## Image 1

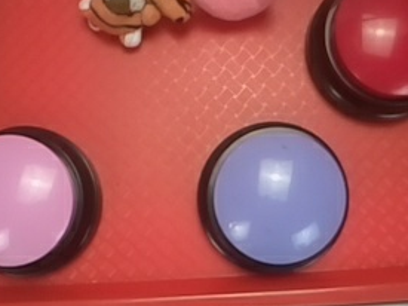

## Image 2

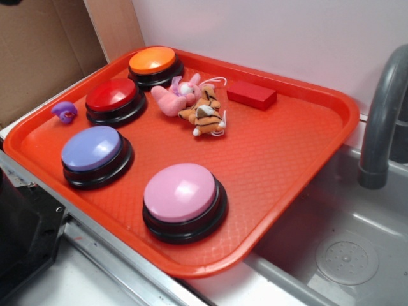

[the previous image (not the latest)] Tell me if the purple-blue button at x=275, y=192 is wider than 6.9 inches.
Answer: No.
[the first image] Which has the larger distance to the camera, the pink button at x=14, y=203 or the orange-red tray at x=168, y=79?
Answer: The orange-red tray.
